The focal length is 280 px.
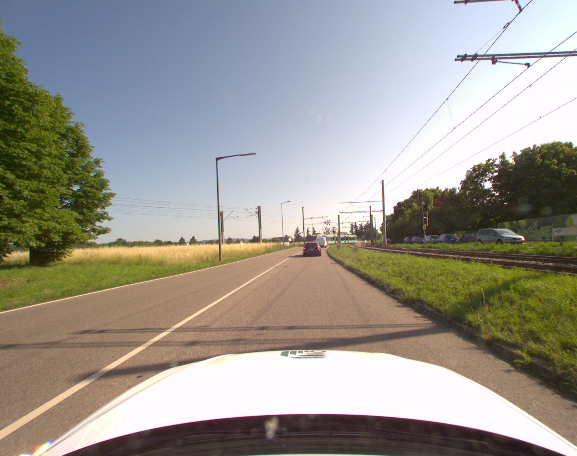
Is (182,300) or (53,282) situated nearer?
(182,300)

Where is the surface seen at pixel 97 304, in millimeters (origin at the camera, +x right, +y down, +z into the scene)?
(-5006, 1999, 7505)

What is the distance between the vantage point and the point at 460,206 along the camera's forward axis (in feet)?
166

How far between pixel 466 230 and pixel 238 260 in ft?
132

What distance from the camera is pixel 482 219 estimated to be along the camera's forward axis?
47885mm

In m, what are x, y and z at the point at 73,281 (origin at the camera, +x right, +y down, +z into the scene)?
(-8.97, 2.23, 12.00)

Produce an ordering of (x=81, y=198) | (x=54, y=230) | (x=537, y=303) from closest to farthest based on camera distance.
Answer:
(x=537, y=303), (x=54, y=230), (x=81, y=198)

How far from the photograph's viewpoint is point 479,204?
177 ft

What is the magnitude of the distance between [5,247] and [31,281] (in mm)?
1535

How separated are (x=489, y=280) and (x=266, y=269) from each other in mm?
11303

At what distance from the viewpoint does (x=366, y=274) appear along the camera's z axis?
10862 millimetres

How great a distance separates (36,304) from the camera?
304 inches

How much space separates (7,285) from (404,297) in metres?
13.8

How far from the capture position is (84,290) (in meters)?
9.74

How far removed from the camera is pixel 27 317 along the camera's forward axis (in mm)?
6370

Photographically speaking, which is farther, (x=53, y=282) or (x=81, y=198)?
(x=81, y=198)

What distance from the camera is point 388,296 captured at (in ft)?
24.4

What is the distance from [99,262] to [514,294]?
2398cm

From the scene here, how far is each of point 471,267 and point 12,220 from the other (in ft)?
48.9

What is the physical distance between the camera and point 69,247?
17.7 m

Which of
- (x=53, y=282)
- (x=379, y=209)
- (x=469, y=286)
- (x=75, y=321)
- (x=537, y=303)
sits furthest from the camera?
(x=379, y=209)

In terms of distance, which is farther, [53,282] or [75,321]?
[53,282]

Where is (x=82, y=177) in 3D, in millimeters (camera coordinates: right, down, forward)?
(-12097, -2913, 17288)
